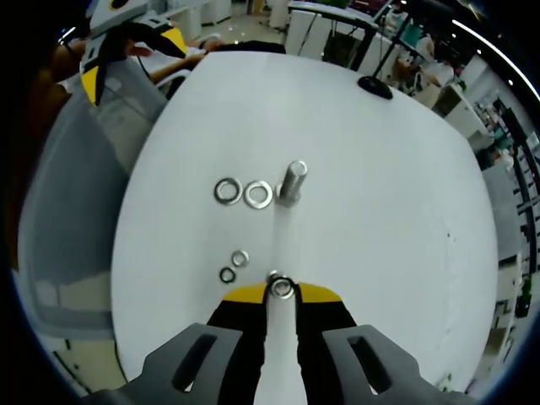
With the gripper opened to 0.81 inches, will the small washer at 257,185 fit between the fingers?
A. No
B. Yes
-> A. No
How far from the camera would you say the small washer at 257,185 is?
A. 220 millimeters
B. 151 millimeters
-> A. 220 millimeters
